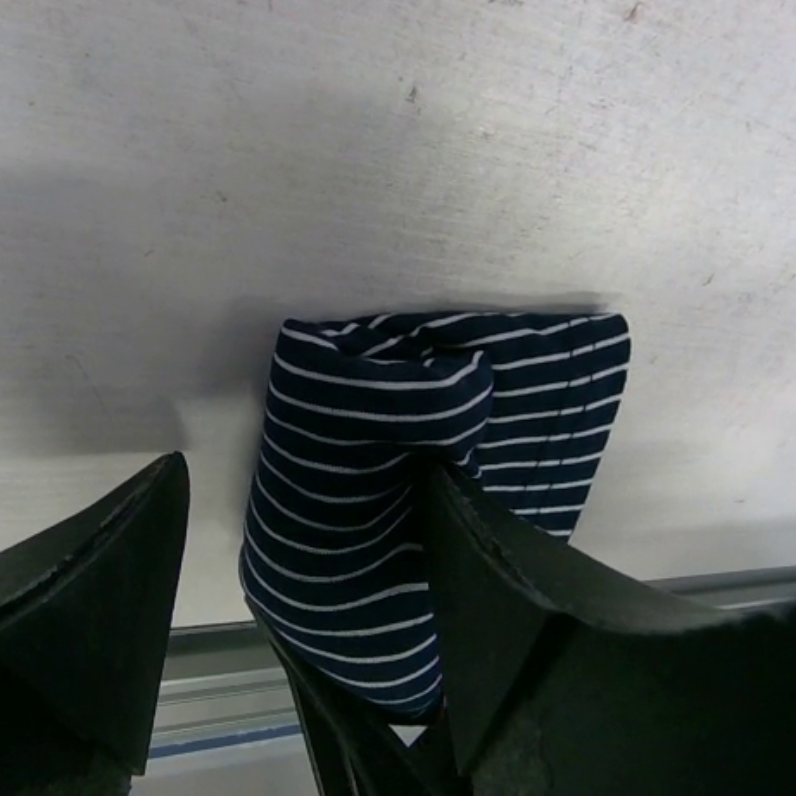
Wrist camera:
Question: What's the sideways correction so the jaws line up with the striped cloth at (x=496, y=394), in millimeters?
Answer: Right by 42mm

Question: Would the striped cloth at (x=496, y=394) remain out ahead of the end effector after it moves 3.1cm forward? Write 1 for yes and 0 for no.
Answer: 0

